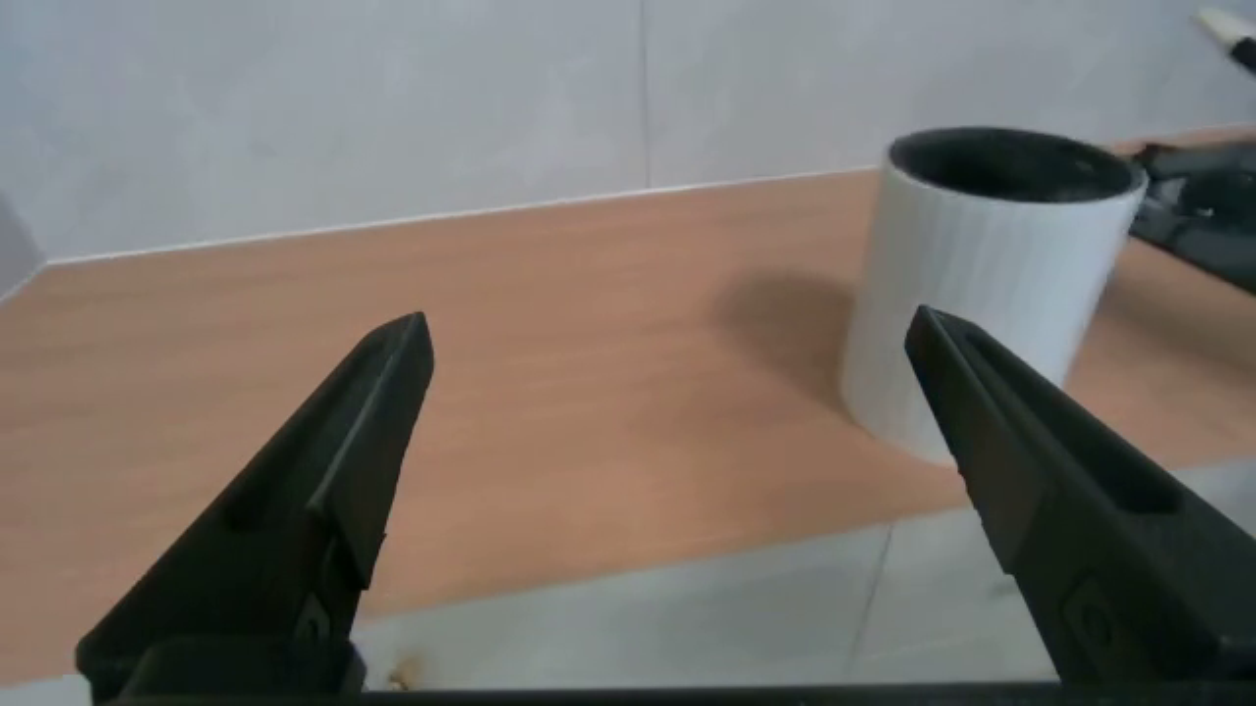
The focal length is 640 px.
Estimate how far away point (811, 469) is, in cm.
46.2
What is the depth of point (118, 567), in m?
0.411
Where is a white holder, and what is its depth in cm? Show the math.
Position in the image: (982, 295)
Opposite edges: (867, 245), (1084, 332)
Size in pixels = sqrt((1084 - 867)**2 + (332 - 245)**2) = 234 px
Physical size ~ 14.5 cm
Distance from the camera = focal length * physical size / size in pixels = 640 * 14.5 / 234 = 39.7 cm
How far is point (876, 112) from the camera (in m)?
0.902
